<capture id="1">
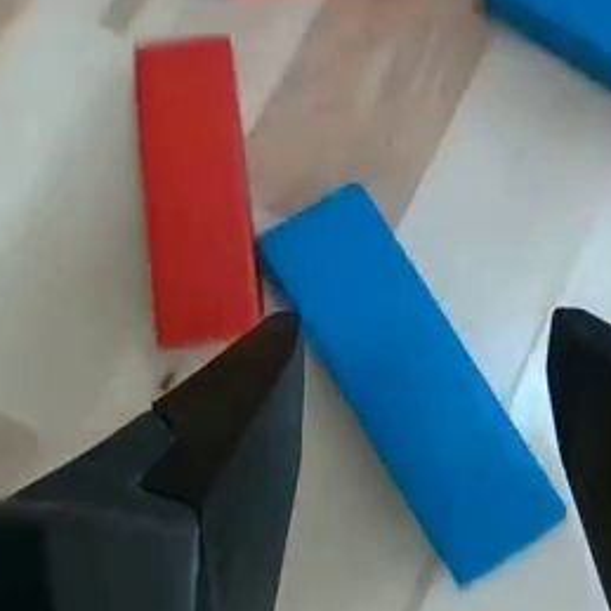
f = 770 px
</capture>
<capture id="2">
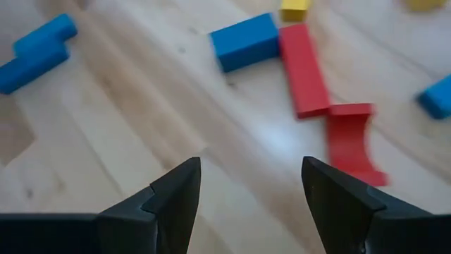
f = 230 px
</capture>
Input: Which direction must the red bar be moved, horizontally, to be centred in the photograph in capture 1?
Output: right
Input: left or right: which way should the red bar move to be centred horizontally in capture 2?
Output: left
